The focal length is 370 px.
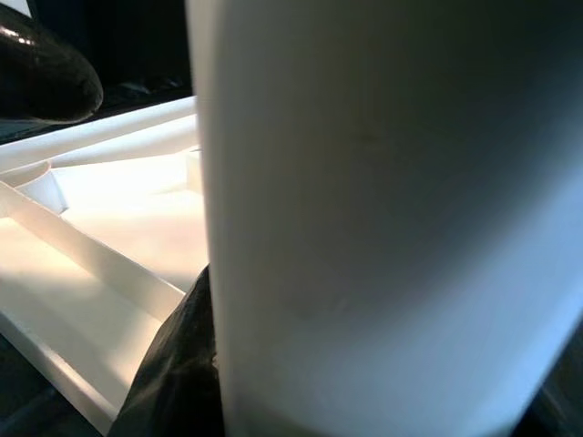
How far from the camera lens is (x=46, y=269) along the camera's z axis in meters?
0.184

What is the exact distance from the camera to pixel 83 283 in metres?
0.177

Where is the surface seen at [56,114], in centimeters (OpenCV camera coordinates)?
(-5.5, -2.4, 8.6)

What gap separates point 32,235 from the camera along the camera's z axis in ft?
0.688

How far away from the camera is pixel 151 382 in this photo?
0.058 m

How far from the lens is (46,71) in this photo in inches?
3.16

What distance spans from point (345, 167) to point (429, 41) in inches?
0.68

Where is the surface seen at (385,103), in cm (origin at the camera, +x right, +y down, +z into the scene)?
(1.1, -1.3, 4.4)

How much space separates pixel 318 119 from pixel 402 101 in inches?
0.41

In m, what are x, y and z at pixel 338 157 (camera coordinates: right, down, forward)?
(0.006, -0.007, 0.048)

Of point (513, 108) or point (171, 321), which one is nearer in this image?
point (513, 108)

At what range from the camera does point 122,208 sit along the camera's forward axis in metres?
0.249

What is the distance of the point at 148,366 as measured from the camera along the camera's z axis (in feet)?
0.200

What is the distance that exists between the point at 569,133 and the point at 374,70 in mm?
28

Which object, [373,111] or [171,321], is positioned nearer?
[373,111]

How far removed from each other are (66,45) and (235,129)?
0.200 feet

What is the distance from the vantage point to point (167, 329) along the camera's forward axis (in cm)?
6.7

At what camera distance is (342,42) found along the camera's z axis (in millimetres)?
43
